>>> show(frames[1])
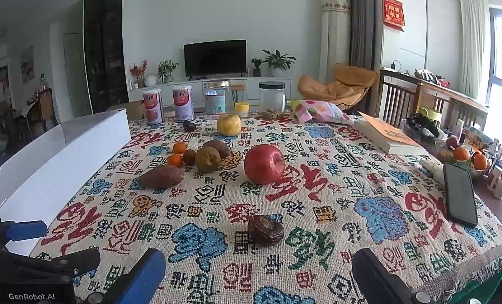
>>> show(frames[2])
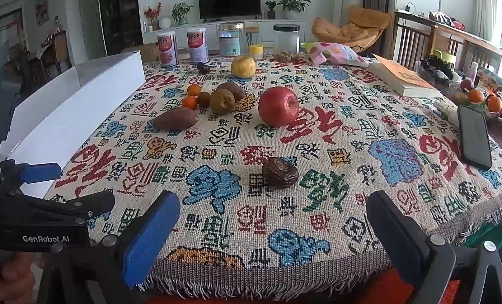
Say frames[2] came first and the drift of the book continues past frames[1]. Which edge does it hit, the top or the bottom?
the bottom
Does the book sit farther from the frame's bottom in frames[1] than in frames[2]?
no
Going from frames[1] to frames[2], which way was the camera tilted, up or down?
down
